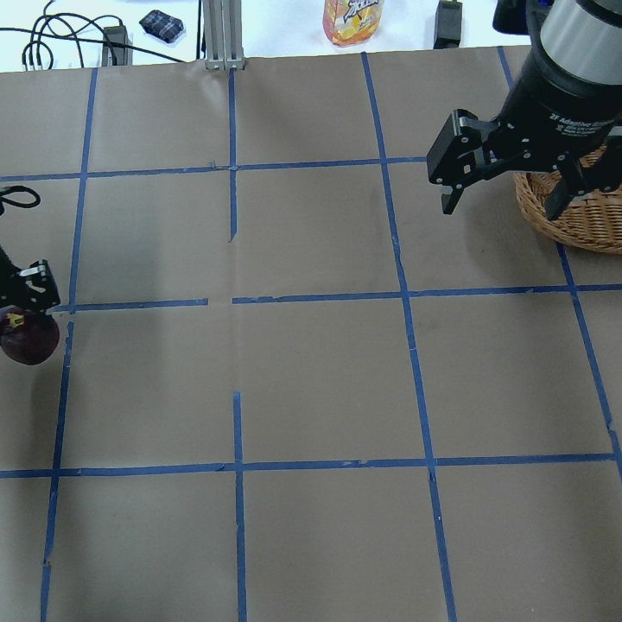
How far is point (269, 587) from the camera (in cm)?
72.1
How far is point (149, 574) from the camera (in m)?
0.74
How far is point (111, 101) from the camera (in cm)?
105.3
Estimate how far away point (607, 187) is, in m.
0.49
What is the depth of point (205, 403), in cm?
82.3
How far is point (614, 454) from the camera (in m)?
0.77
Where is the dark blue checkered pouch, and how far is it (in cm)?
(164, 27), 120.6 cm
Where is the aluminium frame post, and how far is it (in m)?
(224, 48), 1.027 m
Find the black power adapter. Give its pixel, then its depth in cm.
(448, 15), 116.1 cm
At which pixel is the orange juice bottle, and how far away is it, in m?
(345, 22), 1.149 m
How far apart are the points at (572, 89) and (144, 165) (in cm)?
70.8
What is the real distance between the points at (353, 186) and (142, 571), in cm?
63.5
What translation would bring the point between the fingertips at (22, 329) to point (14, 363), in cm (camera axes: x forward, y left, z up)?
8.8, 4.1, -5.1
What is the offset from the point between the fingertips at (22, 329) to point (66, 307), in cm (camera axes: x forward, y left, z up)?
12.2, -2.4, 3.0
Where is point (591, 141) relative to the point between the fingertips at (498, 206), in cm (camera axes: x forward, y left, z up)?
-12.7, -0.6, 2.4
